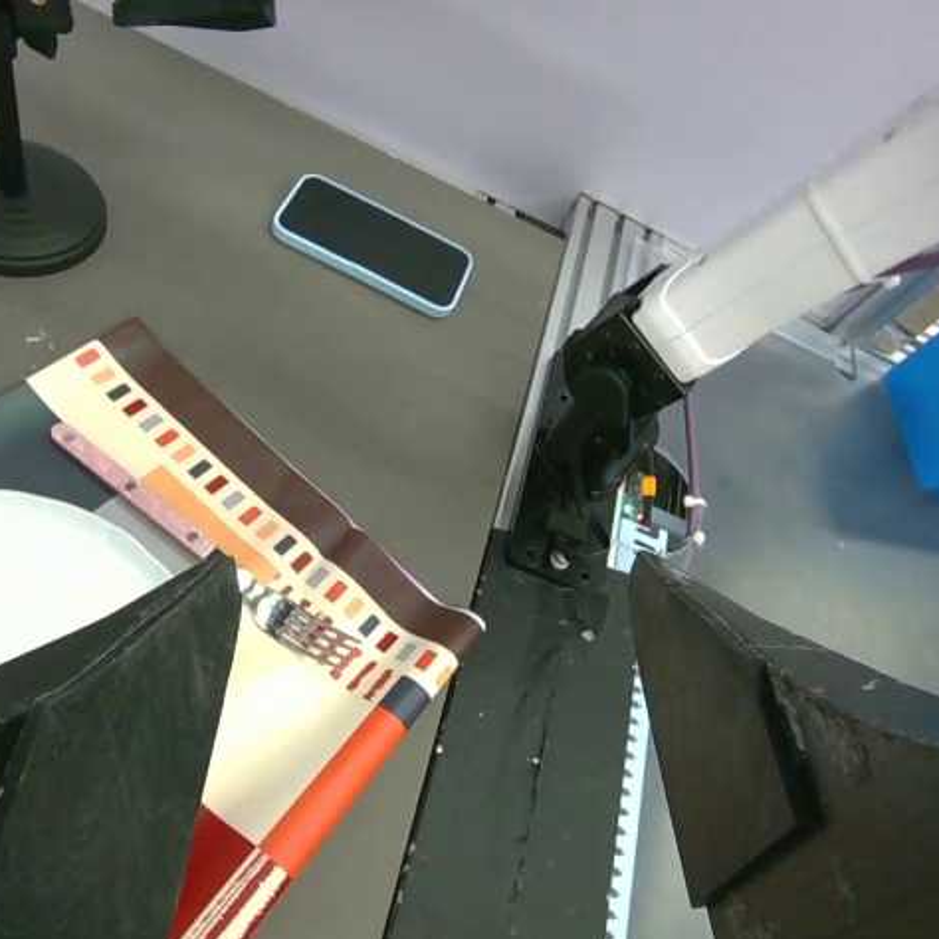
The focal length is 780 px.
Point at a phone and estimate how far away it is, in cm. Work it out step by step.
Position in the image: (325, 218)
Edge pixels: (284, 200), (462, 288)
Apparent size = √((462 − 284)² + (288 − 200)²) = 199 px
Real size ≈ 15.2 cm
Depth = focal length × real size ÷ apparent size = 780 × 15.2 ÷ 199 = 59.6 cm
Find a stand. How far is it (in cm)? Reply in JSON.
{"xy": [8, 207], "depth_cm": 49.0}
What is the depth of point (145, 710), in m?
0.102
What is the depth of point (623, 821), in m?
0.442
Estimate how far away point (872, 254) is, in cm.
34.4
